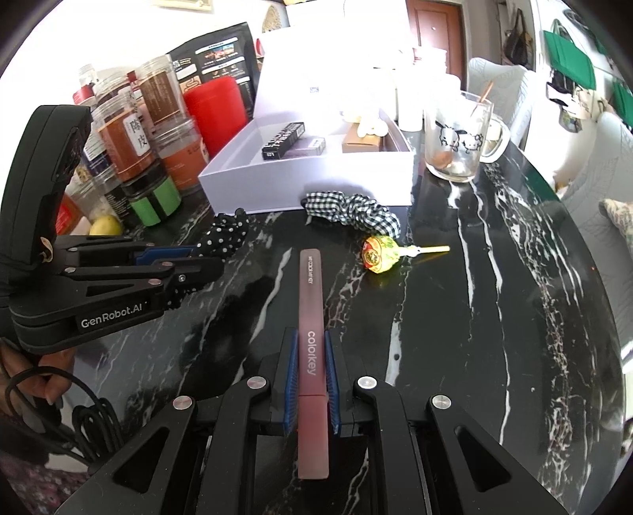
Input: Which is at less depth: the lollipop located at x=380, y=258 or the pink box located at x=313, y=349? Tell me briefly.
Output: That's the pink box.
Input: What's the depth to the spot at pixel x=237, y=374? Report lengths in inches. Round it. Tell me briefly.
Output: 6 in from the camera.
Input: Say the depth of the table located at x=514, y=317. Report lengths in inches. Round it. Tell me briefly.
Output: I'd estimate 5 in.
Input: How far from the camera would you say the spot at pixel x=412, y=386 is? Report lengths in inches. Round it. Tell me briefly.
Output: Estimated at 5 in.
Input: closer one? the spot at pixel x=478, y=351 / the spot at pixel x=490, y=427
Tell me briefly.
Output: The closer one is the spot at pixel x=490, y=427.
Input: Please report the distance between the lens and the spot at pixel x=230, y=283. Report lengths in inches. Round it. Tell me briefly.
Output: About 8 in from the camera.
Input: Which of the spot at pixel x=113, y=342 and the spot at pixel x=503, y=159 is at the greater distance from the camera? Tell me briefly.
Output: The spot at pixel x=503, y=159 is further.
